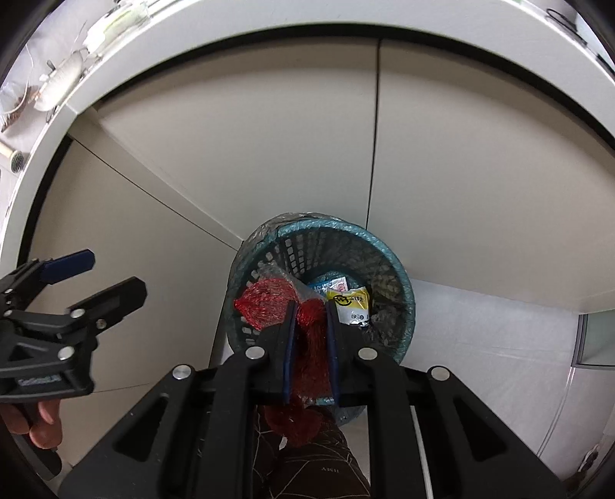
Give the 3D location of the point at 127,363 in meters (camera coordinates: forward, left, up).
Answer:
(0.385, 0.446, -0.272)

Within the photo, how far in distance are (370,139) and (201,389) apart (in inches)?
8.77

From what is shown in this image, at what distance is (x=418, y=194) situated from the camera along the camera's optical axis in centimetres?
26.2

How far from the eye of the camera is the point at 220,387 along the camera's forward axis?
0.056 metres

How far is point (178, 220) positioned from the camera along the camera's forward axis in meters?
0.513

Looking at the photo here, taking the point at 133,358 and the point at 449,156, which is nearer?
the point at 449,156

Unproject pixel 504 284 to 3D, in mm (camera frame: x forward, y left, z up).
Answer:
(477, -509, -92)

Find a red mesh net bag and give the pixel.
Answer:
(265, 303)

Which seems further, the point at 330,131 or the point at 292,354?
the point at 330,131

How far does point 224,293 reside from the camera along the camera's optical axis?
79.3cm

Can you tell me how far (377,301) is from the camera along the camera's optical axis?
1.500 ft

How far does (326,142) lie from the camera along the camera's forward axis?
0.732ft

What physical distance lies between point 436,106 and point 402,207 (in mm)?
178

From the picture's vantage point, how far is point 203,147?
0.280 meters

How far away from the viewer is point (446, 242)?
0.363m

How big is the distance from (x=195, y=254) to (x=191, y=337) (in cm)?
27.9

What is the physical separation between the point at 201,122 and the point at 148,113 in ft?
0.281

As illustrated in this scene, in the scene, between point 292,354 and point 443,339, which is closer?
point 292,354
